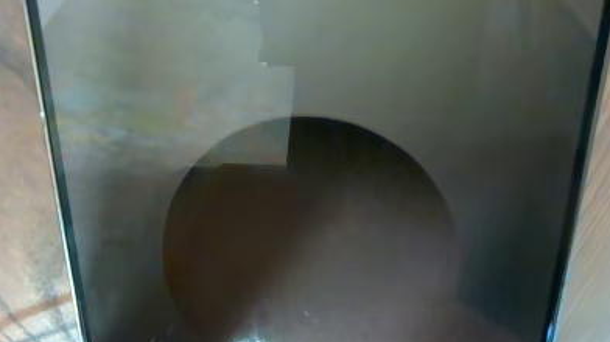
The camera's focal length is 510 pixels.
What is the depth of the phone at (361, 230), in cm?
7.7
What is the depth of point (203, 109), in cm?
7.1
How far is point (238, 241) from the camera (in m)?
0.077
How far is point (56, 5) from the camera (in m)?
0.066
